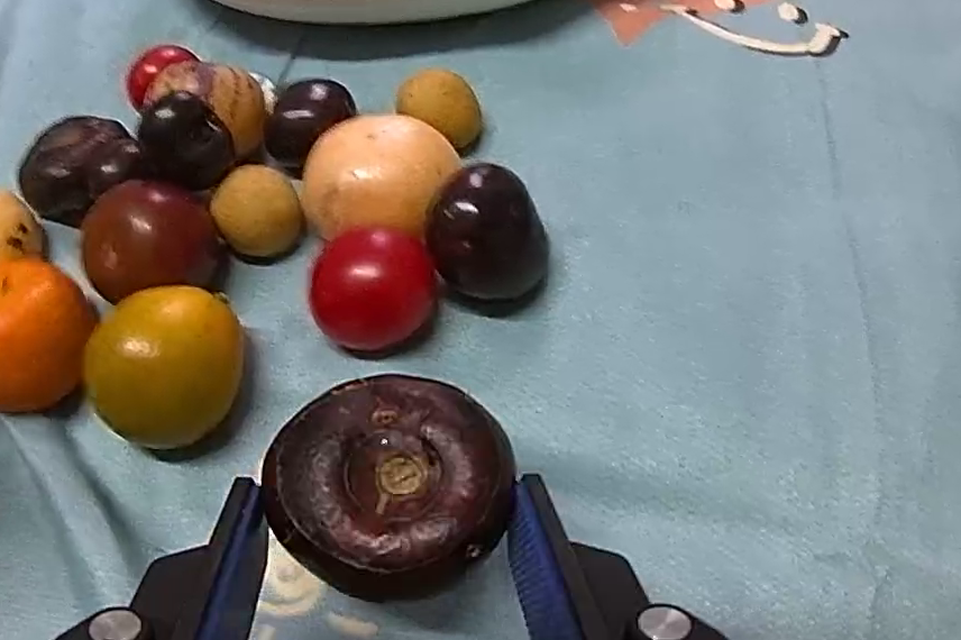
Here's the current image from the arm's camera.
In image terms, the vertical direction the red fruit at (374,289) must move to reach the dark purple fruit at (386,481) is down.
Distance to the camera of the dark purple fruit at (386,481), compared with the red fruit at (374,289): closer.
